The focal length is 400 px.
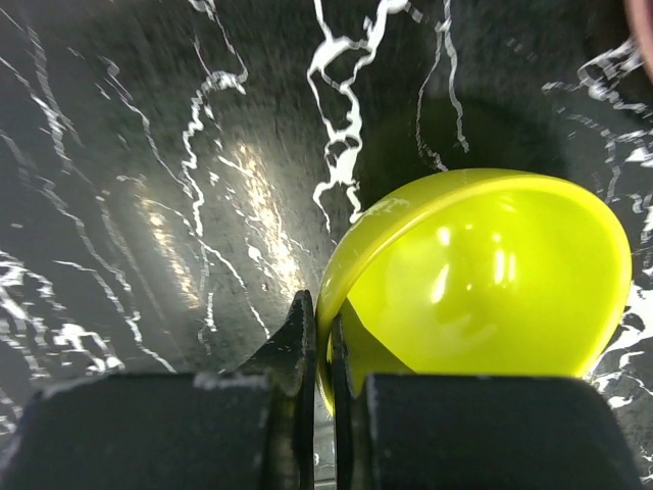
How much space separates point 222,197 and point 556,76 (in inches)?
5.83

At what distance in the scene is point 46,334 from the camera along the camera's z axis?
24.5cm

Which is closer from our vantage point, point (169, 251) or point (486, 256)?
point (486, 256)

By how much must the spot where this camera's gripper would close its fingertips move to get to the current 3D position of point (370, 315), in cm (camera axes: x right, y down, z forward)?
(1.9, 0.9, 2.3)

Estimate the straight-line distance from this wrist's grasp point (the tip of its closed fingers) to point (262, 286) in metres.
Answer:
0.070

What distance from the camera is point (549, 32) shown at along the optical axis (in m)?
0.144

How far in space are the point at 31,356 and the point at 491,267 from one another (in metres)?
0.283

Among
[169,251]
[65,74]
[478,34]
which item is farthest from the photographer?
[169,251]

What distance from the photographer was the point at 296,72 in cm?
15.9

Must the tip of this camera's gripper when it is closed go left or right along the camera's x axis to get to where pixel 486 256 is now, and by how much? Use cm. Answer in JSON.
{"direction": "right", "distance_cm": 7.0}

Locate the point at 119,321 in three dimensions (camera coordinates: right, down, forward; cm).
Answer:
(-12.4, 4.2, 23.3)

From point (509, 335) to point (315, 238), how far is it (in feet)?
0.318

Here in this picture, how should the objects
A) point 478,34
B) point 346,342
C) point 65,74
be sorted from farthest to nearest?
1. point 65,74
2. point 478,34
3. point 346,342

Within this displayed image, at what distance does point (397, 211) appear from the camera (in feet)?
0.375

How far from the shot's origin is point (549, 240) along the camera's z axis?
15.5 centimetres

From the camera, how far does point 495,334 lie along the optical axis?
0.569 feet

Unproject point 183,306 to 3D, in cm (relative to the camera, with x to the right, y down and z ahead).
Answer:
(-8.3, 3.2, 22.3)

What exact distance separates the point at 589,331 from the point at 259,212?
0.479ft

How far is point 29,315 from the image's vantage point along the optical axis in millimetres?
239

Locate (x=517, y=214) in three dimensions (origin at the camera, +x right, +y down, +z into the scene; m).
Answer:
(0.075, -0.014, 0.160)

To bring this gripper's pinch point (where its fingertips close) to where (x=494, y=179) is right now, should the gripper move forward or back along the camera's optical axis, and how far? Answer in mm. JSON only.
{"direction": "back", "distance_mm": 40}

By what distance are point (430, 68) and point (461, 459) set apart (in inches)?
6.05

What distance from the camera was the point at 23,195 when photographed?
199 mm

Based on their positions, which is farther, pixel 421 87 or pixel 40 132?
pixel 40 132

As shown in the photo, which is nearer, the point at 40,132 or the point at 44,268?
the point at 40,132

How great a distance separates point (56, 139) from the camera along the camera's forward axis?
0.600ft
